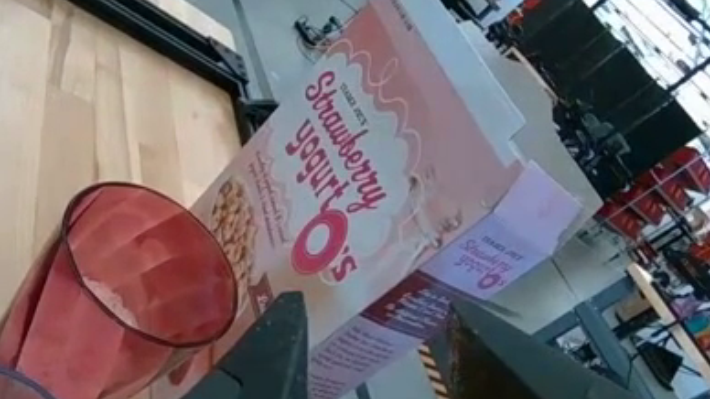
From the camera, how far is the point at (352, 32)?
Roughly 412 millimetres
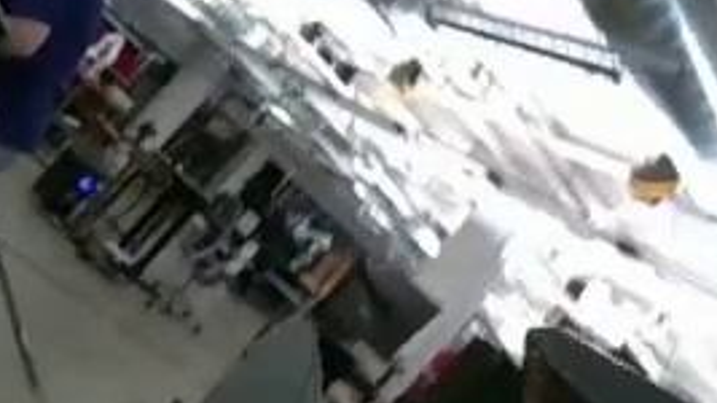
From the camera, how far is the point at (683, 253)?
Roughly 4758 millimetres
